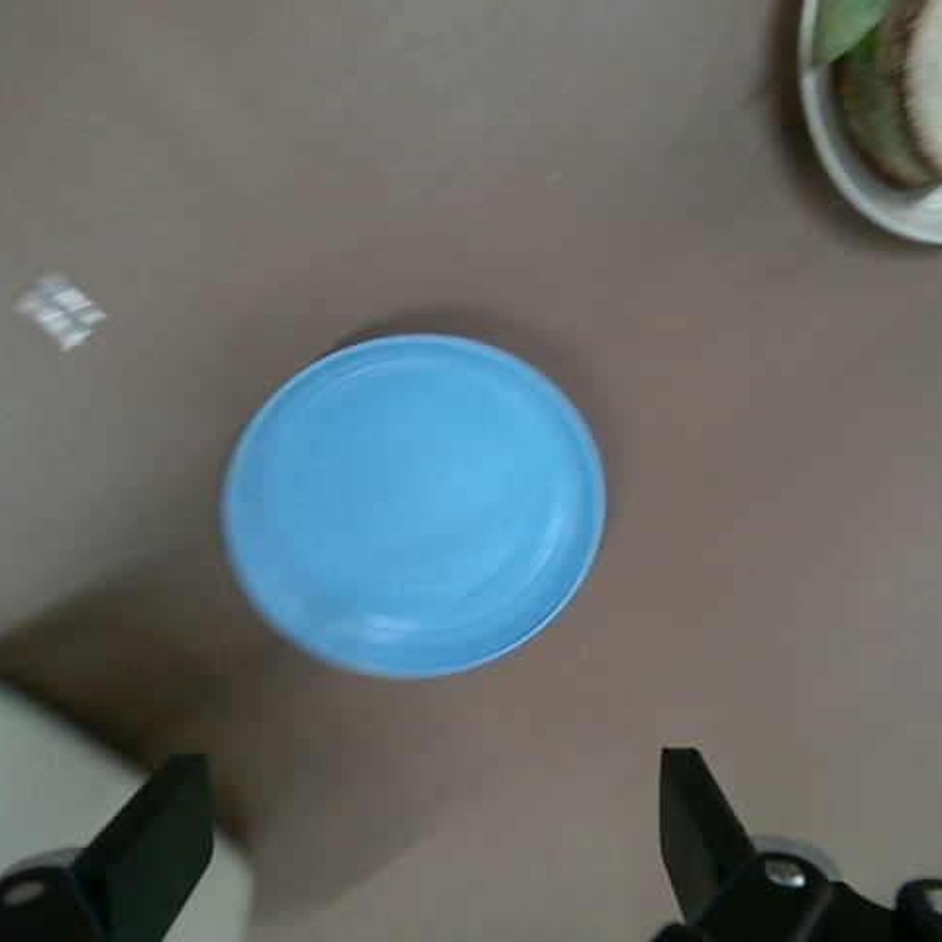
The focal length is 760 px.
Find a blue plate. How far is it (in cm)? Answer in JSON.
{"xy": [415, 501], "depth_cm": 41.8}
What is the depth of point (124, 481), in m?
0.401
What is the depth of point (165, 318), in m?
0.373
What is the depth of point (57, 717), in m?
0.438
